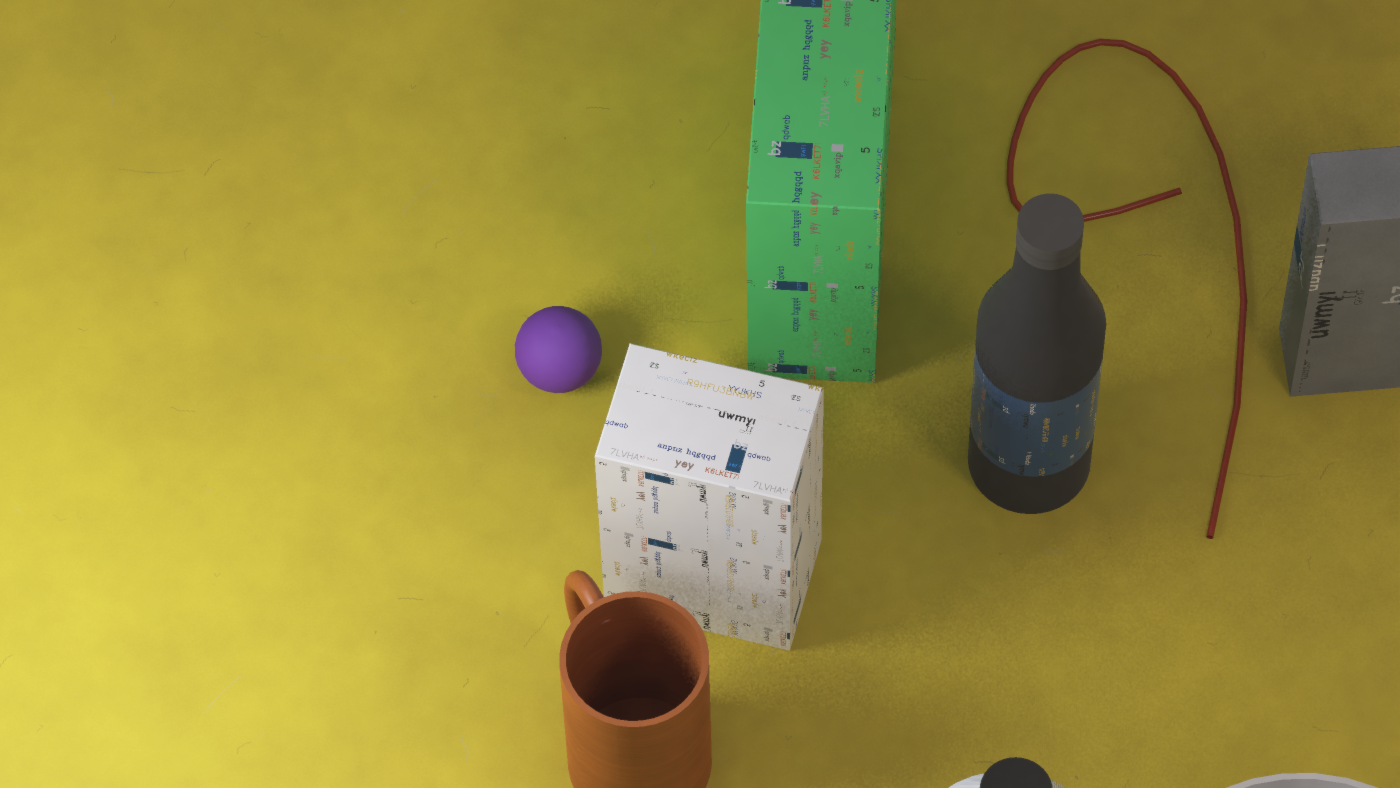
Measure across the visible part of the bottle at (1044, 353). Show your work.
Real size ≈ 5.9 cm
Endpoints: (975, 347), (1102, 359)
Size in the image = √((1102 − 975)² + (359 − 347)²) = 128 px
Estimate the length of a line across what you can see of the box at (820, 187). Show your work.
Real size ≈ 6.4 cm
Endpoints: (747, 183), (885, 191)
Size in the image = √((885 − 747)² + (191 − 183)²) = 138 px
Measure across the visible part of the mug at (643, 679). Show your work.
Real size ≈ 6.8 cm
Endpoints: (560, 679), (709, 679)
Size in the image = 709 − 560 = 149 px
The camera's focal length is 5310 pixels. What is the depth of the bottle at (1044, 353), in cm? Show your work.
Depth = focal length × real size ÷ size in the image = 5310 × 5.9 ÷ 128 = 244.8 cm
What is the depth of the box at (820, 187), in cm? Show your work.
Depth = focal length × real size ÷ size in the image = 5310 × 6.4 ÷ 138 = 246.3 cm
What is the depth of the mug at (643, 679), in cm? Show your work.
Depth = focal length × real size ÷ size in the image = 5310 × 6.8 ÷ 149 = 242.3 cm
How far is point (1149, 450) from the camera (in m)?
2.59
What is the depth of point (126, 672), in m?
2.54
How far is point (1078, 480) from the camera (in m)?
2.56
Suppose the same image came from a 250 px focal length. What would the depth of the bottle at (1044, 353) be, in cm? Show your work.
Depth = focal length × real size ÷ size in the image = 250 × 5.9 ÷ 128 = 11.5 cm
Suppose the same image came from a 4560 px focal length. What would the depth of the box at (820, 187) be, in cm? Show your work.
Depth = focal length × real size ÷ size in the image = 4560 × 6.4 ÷ 138 = 211.5 cm
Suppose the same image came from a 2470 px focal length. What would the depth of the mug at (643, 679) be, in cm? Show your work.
Depth = focal length × real size ÷ size in the image = 2470 × 6.8 ÷ 149 = 112.7 cm
